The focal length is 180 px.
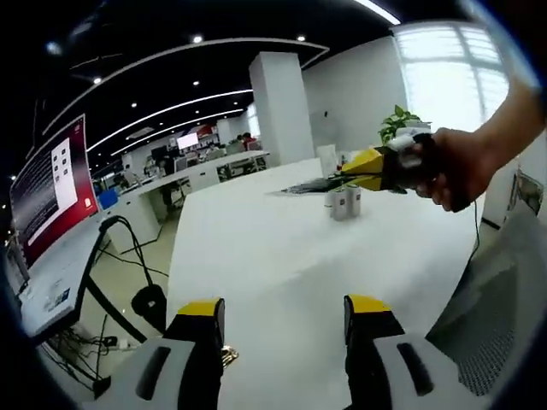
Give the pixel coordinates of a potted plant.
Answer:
[398,125]

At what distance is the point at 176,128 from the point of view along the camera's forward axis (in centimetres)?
497.2

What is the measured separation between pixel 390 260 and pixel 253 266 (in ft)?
0.864

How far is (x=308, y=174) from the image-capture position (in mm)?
900

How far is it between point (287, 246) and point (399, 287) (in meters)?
0.241

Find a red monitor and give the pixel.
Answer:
(53,184)

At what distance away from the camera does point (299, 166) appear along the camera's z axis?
1.119m

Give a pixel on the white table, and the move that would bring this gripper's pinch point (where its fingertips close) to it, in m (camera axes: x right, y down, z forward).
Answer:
(256, 256), offset (-0.049, 0.034, 0.246)

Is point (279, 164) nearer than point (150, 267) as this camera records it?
No

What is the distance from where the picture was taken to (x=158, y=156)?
13.918ft

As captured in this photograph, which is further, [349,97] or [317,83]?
[317,83]

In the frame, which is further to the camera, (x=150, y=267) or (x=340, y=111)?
(x=340, y=111)

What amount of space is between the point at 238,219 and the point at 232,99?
628.3cm

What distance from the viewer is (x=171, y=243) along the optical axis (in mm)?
2097

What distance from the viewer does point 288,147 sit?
2.824m

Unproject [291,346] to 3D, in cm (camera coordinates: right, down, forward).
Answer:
(1.2, 16.4, 18.6)

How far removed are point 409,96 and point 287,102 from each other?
1925mm

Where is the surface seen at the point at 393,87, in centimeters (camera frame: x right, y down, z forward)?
(161.2, -185.8, 172.3)

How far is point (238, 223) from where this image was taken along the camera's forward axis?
1.721 feet

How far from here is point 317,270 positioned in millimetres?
305
